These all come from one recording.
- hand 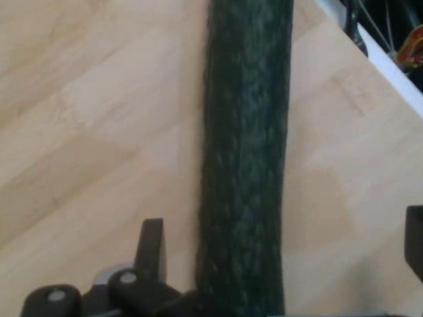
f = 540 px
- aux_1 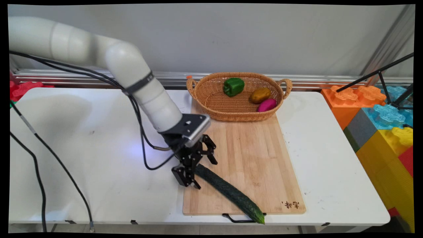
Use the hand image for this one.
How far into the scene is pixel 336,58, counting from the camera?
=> 25.7 cm
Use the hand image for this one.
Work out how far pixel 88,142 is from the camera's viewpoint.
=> 24.4 cm
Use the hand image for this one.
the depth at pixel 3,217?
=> 23.6 cm
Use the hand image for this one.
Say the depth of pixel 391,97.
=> 25.3 cm
